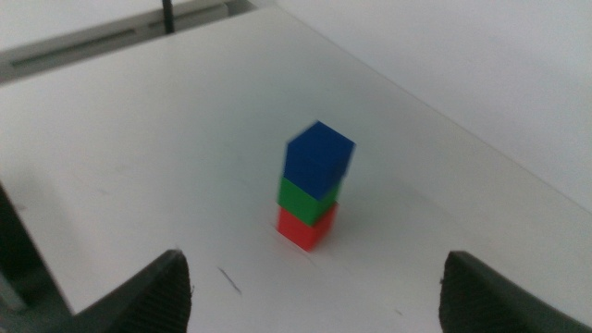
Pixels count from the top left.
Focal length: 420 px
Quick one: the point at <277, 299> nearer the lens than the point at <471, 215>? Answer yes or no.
Yes

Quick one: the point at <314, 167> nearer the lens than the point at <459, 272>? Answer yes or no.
No

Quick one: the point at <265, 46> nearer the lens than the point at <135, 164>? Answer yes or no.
No

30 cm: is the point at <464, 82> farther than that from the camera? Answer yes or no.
Yes

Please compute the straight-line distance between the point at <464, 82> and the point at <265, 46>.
36.4 cm

